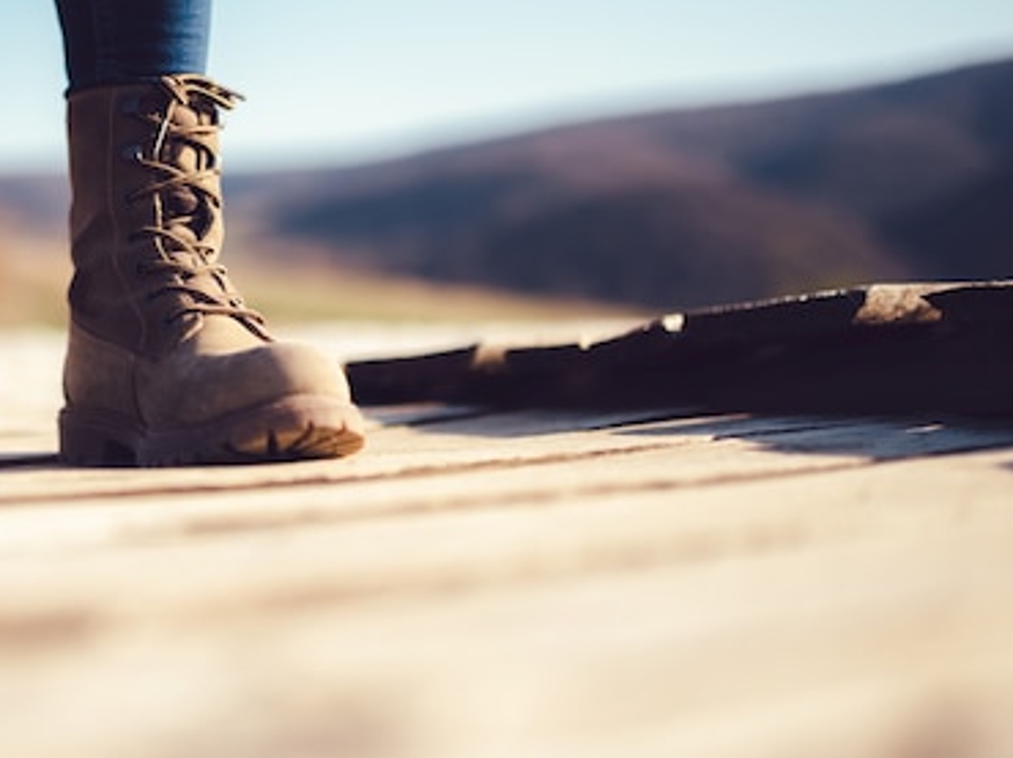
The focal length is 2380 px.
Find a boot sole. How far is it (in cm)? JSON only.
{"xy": [217, 436], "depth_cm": 139.0}
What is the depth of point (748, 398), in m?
1.627
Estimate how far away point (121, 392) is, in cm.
149.8
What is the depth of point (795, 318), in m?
1.587
